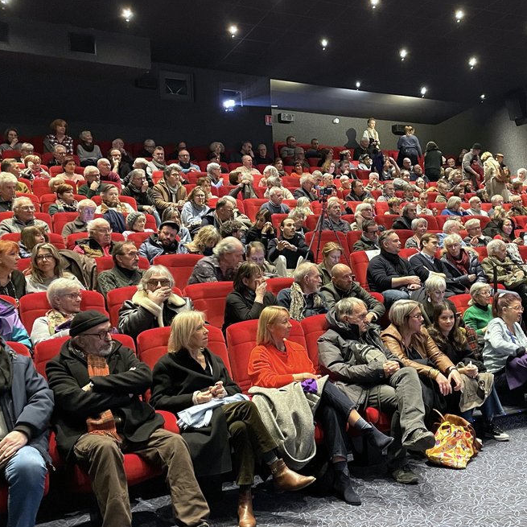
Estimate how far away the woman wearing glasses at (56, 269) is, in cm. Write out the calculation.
Opposite edges: (24, 279), (82, 279)
True span ≈ 28.6 cm
Span in the image = 82 − 24 = 58 px
Focal length ≈ 670 px
Depth = focal length × true span ÷ span in the image = 670 × 28.6 ÷ 58 = 330.4 cm
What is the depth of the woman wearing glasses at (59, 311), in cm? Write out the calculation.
Opposite edges: (62, 277), (35, 344)
True span ≈ 31.6 cm
Span in the image = √((62 − 35)² + (344 − 277)²) = 72 px
Depth = focal length × true span ÷ span in the image = 670 × 31.6 ÷ 72 = 294.1 cm
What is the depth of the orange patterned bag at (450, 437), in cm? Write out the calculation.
Opposite edges: (462, 417), (446, 468)
True span ≈ 24.0 cm
Span in the image = √((462 − 446)² + (468 − 417)²) = 53 px
Depth = focal length × true span ÷ span in the image = 670 × 24.0 ÷ 53 = 303.4 cm
